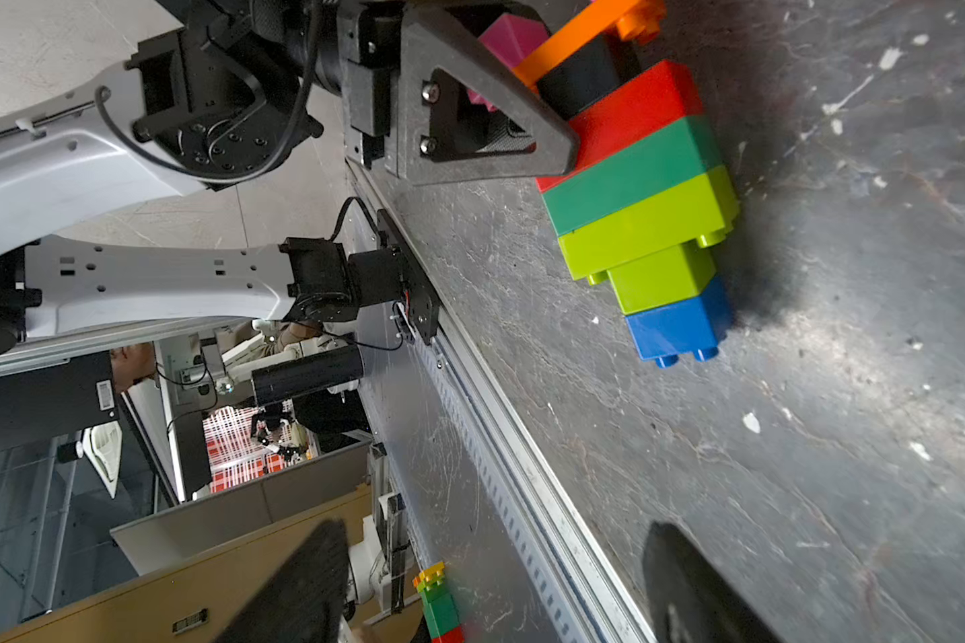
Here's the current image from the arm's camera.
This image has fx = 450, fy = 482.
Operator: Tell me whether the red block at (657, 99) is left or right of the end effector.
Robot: Right.
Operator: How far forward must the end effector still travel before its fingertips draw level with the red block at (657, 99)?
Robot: Approximately 4 in.
